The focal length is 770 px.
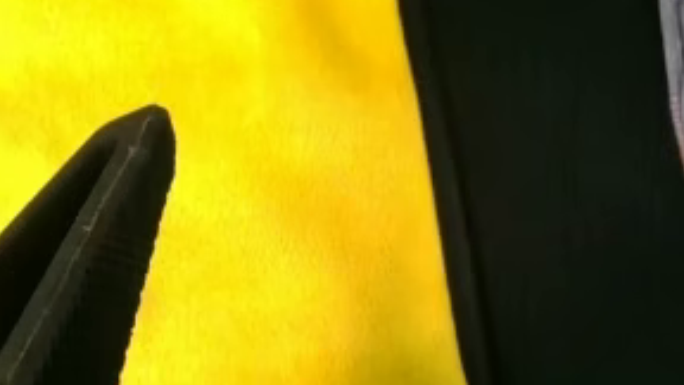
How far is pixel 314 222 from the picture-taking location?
0.770 feet

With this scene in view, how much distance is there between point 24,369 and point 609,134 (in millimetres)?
204

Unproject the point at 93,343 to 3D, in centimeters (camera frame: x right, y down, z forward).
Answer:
(-3.1, 1.9, 9.7)

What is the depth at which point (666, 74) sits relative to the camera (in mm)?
244

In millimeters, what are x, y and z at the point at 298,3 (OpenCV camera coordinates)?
(-13, -57, 239)

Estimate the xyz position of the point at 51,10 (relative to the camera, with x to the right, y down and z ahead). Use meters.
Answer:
(-0.086, -0.054, 0.235)

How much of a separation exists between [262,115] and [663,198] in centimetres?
13.0

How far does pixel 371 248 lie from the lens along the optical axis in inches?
9.26

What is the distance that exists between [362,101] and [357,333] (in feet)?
0.234

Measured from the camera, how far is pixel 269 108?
0.777ft

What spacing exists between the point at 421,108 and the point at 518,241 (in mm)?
52

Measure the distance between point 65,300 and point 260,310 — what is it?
145 millimetres

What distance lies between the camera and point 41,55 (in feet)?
0.770

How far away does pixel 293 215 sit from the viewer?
0.770ft

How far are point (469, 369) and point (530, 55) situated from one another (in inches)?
3.97

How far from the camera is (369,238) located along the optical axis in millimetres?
235

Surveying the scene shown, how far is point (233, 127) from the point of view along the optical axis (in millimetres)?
236

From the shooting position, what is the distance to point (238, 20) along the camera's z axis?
0.238 meters
